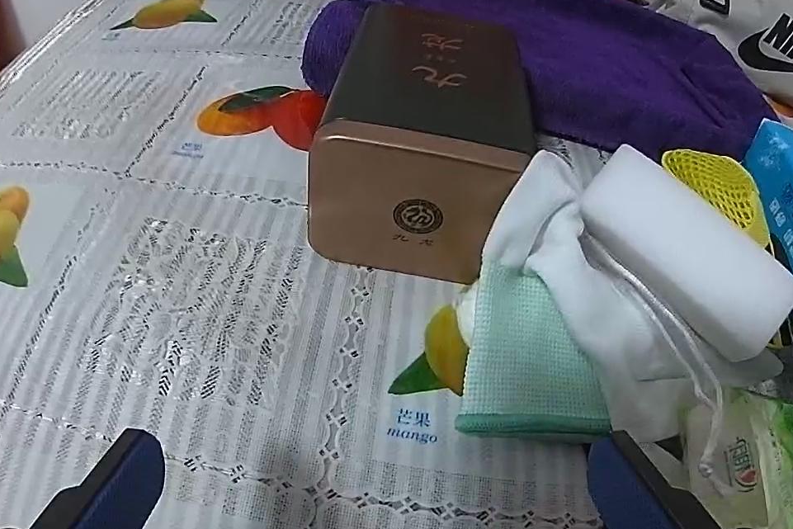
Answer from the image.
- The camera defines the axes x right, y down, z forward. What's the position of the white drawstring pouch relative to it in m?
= (0.072, 0.007, 0.153)
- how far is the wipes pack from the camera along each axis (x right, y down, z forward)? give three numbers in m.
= (0.118, 0.057, 0.122)
